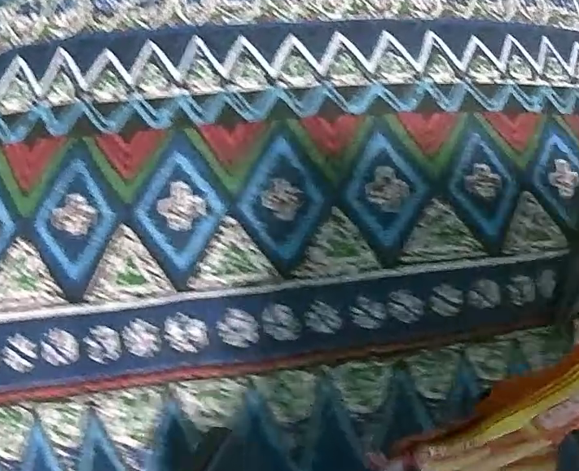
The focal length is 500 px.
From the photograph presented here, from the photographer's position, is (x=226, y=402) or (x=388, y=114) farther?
(x=388, y=114)

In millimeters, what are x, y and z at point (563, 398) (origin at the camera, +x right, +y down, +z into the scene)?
(73, 43, 114)

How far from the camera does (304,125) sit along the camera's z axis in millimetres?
174

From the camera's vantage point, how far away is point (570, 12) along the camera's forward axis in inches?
7.40

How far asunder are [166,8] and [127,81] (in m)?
0.035

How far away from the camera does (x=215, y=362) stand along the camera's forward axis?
0.152 m

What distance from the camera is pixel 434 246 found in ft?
0.547

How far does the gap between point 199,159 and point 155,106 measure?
27mm

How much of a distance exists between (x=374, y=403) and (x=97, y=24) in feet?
0.569

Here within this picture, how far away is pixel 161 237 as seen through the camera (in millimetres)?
160

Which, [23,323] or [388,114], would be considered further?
[388,114]

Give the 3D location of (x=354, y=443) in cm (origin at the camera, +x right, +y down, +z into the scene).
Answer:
(1.9, 6.6, 14.8)

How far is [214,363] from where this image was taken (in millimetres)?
152

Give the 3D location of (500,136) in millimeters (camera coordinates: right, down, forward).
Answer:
(79, -40, 177)

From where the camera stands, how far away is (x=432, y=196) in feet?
0.560

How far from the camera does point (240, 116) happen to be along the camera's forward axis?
17.3cm

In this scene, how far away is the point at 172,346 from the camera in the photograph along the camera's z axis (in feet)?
0.497

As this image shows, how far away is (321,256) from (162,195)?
57 millimetres

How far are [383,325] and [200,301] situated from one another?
0.060 meters

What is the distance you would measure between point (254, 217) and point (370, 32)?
0.283 ft
